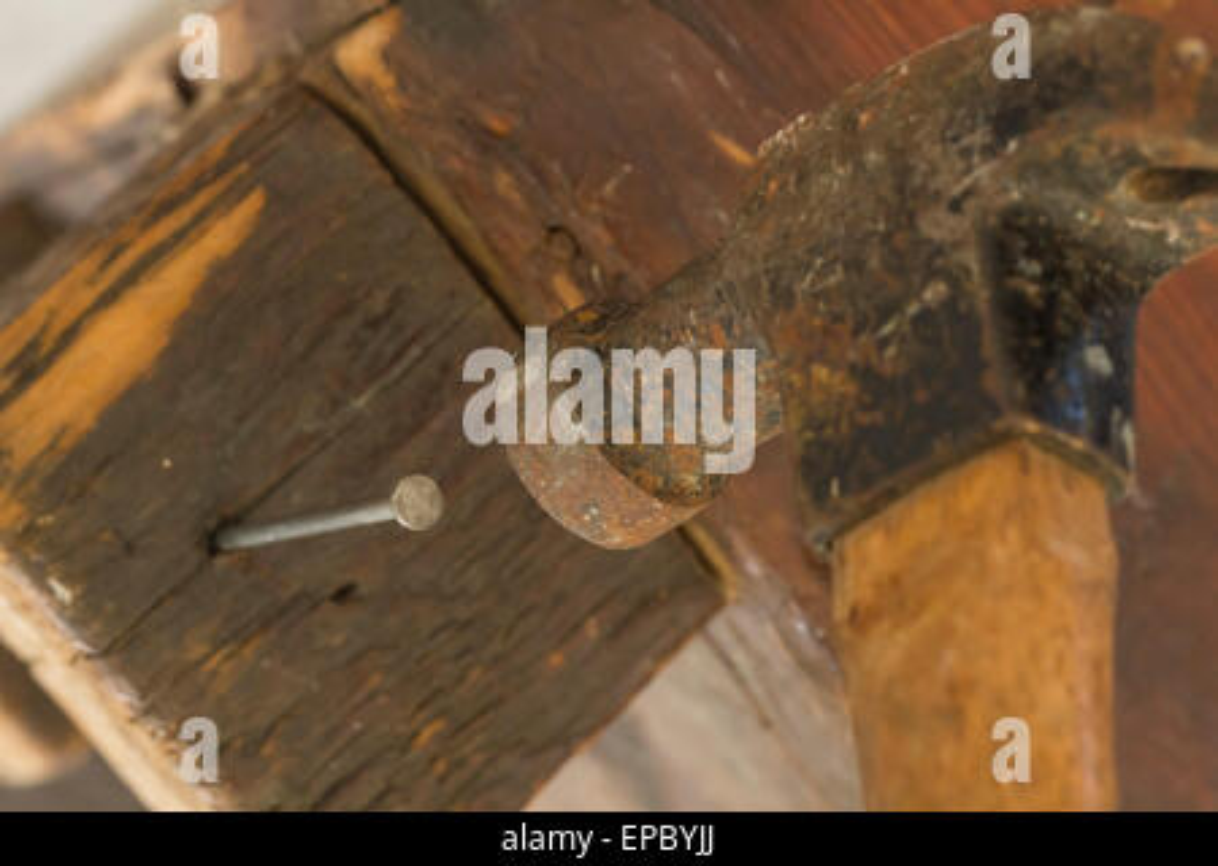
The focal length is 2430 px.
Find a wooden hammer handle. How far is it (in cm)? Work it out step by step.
Position in the image: (983, 640)
Opposite edges: (973, 807), (997, 447)
Size in the image = √((997 − 973)² + (807 − 447)²) = 361 px
Real size ≈ 4.0 cm
Depth = focal length × real size ÷ size in the image = 2430 × 4.0 ÷ 361 = 26.9 cm
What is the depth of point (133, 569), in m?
0.35
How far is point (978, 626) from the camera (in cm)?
26.7
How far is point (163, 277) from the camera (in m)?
0.35
